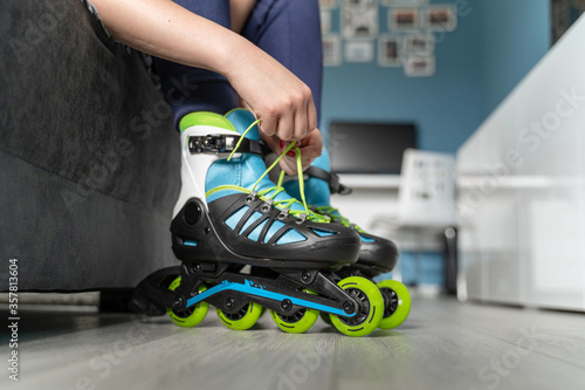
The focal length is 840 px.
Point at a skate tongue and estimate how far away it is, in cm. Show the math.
Pixel: (254, 159)
Endpoints: (234, 110), (291, 209)
Size in the image = √((291 − 234)² + (209 − 110)²) = 114 px
True size ≈ 17.2 cm
Depth = focal length × true size ÷ size in the image = 840 × 17.2 ÷ 114 = 126.7 cm
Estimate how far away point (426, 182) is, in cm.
416.6
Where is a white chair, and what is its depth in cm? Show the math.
Pixel: (425, 209)
Endpoints: (424, 151), (449, 292)
Size in the image = √((449 − 424)² + (292 − 151)²) = 143 px
True size ≈ 71.3 cm
Depth = focal length × true size ÷ size in the image = 840 × 71.3 ÷ 143 = 418.8 cm
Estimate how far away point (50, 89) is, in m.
1.139
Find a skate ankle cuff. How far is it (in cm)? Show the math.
Pixel: (225, 144)
Endpoints: (188, 143), (269, 149)
Size in the image = √((269 − 188)² + (149 − 143)²) = 81 px
True size ≈ 12.1 cm
Depth = focal length × true size ÷ size in the image = 840 × 12.1 ÷ 81 = 125.5 cm
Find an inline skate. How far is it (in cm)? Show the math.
Pixel: (253, 243)
Endpoints: (180, 123), (346, 334)
Size in the image = √((346 − 180)² + (334 − 123)²) = 268 px
True size ≈ 39.3 cm
Depth = focal length × true size ÷ size in the image = 840 × 39.3 ÷ 268 = 123.2 cm
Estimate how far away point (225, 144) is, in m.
1.244
